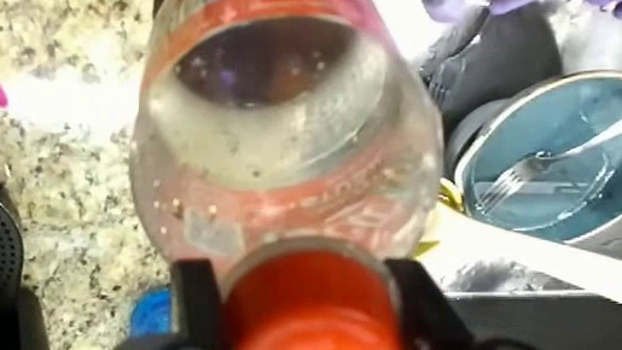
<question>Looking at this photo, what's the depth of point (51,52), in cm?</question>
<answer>52.4 cm.</answer>
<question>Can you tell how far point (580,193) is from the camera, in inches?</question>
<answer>34.4 in.</answer>
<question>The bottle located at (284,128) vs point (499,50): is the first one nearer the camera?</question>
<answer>Yes.</answer>
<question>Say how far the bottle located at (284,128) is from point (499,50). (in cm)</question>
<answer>63.8 cm.</answer>
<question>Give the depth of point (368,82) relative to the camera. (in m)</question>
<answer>0.195 m.</answer>
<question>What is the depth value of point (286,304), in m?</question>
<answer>0.147 m.</answer>
